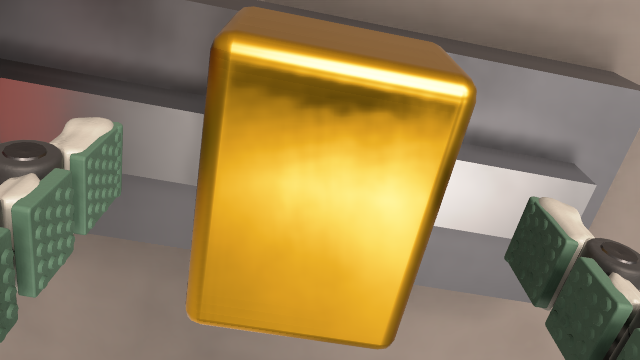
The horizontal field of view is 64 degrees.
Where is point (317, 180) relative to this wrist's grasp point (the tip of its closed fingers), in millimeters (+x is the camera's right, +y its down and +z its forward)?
(-2, -4, -10)

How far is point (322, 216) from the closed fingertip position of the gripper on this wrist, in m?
0.008

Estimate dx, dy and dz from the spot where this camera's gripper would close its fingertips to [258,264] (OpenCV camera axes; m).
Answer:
(-0.020, 0.021, 0.002)

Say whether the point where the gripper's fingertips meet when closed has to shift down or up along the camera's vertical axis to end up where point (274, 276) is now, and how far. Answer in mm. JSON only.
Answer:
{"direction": "down", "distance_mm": 25}

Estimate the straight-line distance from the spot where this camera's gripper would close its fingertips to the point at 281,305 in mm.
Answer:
39

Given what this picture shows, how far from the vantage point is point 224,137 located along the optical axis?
0.134m

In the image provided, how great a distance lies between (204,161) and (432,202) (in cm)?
6.4

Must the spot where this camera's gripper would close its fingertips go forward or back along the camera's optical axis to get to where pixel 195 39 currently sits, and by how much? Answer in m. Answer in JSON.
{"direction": "forward", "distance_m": 0.046}

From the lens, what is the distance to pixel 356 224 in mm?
146

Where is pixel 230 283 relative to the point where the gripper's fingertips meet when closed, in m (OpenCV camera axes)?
(-0.029, 0.027, 0.006)

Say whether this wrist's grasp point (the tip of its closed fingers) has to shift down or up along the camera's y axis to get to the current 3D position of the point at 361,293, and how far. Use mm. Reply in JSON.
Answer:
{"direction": "down", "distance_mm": 31}

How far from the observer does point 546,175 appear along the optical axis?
20.0cm

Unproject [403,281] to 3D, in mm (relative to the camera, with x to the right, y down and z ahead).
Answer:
(25, 31, 155)

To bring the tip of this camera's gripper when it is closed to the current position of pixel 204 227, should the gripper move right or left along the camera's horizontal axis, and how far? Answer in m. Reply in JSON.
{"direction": "left", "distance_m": 0.035}

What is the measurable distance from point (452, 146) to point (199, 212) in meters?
0.072

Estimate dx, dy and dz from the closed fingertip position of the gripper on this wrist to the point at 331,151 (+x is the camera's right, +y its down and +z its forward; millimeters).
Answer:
(1, -12, -14)

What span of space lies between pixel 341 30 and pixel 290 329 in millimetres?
94

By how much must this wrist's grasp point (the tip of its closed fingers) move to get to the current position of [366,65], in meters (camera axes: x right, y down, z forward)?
(0.010, -0.032, -0.022)

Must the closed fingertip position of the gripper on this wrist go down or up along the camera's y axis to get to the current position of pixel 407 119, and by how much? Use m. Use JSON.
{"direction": "up", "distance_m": 0.020}

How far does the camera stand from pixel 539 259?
0.139 meters
